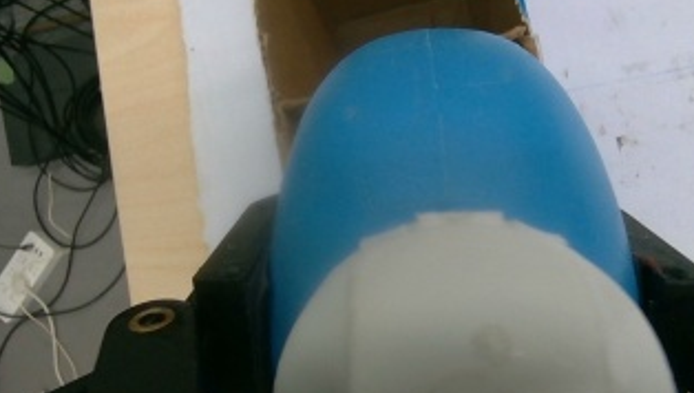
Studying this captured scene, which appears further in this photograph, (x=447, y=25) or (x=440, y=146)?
(x=447, y=25)

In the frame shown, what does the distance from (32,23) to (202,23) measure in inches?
41.61

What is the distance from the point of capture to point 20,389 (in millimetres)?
1226

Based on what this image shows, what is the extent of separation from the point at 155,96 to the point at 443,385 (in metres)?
0.406

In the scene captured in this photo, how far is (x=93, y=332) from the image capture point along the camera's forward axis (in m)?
1.175

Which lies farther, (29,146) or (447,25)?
(29,146)

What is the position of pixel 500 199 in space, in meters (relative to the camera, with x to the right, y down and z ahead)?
(0.022, 0.000, 0.067)

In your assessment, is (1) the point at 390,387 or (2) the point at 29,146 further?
(2) the point at 29,146

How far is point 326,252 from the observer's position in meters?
0.072

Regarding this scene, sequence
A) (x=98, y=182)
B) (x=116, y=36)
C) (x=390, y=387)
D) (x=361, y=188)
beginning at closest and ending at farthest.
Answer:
(x=390, y=387), (x=361, y=188), (x=116, y=36), (x=98, y=182)

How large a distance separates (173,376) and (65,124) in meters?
1.259

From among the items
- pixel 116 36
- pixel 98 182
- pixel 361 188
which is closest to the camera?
pixel 361 188

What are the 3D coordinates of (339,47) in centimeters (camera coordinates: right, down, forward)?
(-0.5, -10.6, 34.3)

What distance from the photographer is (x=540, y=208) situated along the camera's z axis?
6.8 centimetres

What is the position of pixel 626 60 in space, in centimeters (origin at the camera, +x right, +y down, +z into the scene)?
(18.7, -9.1, 30.6)

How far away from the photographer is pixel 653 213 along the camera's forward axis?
29.9 cm

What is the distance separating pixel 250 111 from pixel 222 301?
313 mm

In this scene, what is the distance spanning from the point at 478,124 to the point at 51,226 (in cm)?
134.9

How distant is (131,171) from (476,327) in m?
0.409

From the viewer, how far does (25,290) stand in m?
1.215

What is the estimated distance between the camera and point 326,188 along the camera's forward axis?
7.6cm

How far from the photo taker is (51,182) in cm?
120.9

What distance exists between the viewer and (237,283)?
7.3 centimetres
